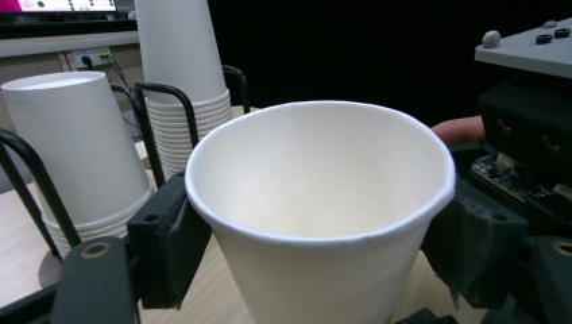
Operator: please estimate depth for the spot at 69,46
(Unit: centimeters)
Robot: 128.6 cm
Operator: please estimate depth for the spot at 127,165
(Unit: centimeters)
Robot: 20.4 cm
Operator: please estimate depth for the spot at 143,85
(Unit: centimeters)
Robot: 22.8 cm
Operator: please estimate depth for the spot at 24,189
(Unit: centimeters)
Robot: 20.4 cm
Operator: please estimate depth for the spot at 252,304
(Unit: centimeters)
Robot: 7.8 cm
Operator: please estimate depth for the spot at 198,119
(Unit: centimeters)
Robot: 24.7 cm
